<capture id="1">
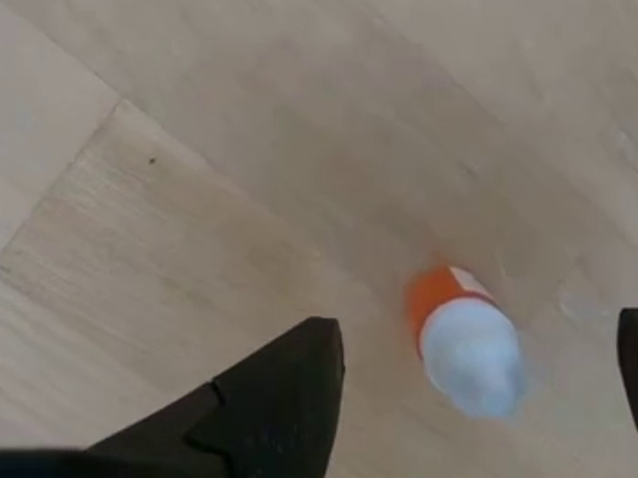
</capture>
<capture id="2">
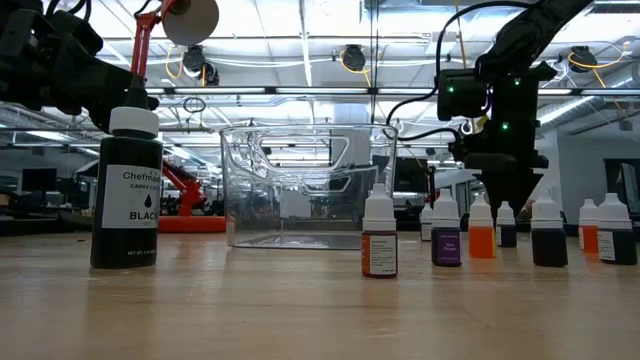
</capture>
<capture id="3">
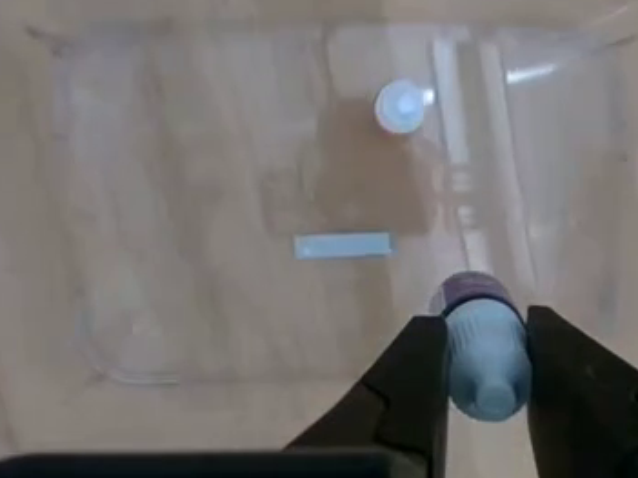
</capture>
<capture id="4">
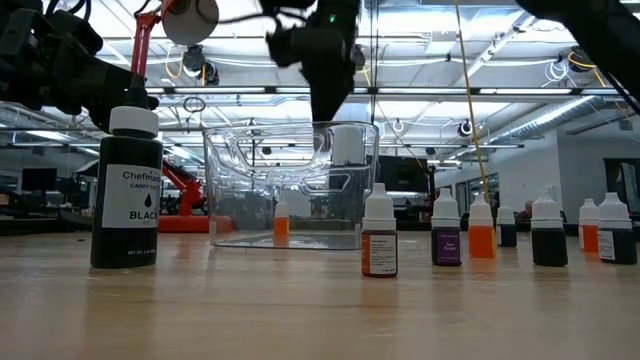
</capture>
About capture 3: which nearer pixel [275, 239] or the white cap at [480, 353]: The white cap at [480, 353].
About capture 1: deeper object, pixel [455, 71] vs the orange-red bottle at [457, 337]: Pixel [455, 71].
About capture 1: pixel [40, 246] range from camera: 5.8 inches.
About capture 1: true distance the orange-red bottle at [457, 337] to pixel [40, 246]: 3.9 inches.
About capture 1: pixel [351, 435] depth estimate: 6.0 inches.
